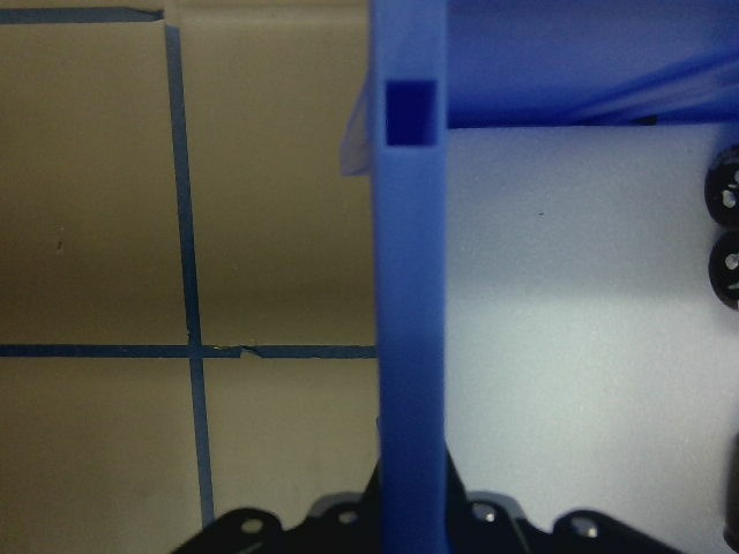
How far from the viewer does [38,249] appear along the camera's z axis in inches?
15.50

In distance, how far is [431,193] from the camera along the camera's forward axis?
3.59 inches

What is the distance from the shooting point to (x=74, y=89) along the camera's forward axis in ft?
1.223

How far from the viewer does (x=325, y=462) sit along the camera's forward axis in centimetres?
41.9

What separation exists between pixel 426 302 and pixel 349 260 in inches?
11.65

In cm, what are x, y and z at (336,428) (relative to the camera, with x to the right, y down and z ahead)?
(-2.9, 11.8, 41.4)

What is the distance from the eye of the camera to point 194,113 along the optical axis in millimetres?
374

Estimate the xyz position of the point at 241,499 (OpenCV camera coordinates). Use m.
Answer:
(-0.106, 0.178, 0.427)

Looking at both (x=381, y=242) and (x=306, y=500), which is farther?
(x=306, y=500)

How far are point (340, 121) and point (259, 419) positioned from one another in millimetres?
232

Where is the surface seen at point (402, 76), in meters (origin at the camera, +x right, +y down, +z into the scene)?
(0.005, -0.033, 0.088)

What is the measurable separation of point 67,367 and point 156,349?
7.2cm

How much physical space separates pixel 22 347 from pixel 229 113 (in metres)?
0.241

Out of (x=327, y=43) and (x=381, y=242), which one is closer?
(x=381, y=242)

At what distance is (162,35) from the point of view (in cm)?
36.5

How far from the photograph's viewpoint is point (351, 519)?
111 millimetres

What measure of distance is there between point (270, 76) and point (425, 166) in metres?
0.313

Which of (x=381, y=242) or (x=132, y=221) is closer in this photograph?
(x=381, y=242)

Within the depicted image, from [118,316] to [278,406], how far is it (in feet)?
0.455

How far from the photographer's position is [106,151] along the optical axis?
1.246ft

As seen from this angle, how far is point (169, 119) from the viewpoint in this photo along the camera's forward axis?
0.375 m
